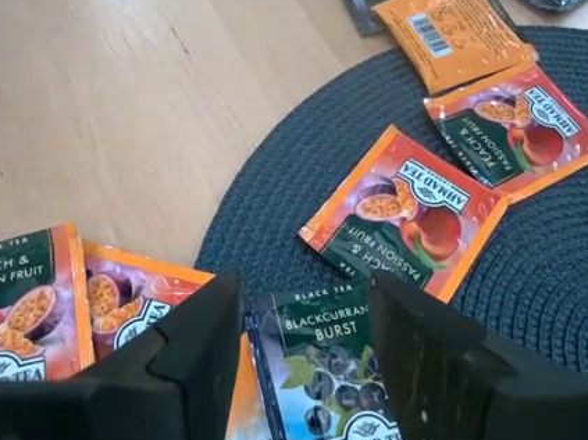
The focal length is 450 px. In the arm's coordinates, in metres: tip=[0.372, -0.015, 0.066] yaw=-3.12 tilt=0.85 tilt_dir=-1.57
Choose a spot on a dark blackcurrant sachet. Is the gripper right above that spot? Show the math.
Dark blackcurrant sachet: at (319, 354)
Spot straight below the gripper: (291, 351)
Offset right in the image ~ 0.010 m
Offset up in the image ~ -0.001 m
Image right, in the arm's axes = (cos(yaw), sin(yaw)) = (cos(-3.12), sin(-3.12)) = (-1.000, -0.022)
Image up, in the arm's axes = (-sin(yaw), cos(yaw)) = (0.022, -1.000)
Move = offset right * image right + offset up * image up = 0.010 * (-1.000, -0.022) + (-0.001) * (0.022, -1.000) = (-0.010, 0.001) m
Goal = tip + move = (0.372, -0.015) + (-0.010, 0.001) = (0.362, -0.014) m
Distance to move = sqrt((-0.010)**2 + 0.001**2) = 0.010 m
Lined up (within 0.02 m)? 0.010 < 0.02, so yes
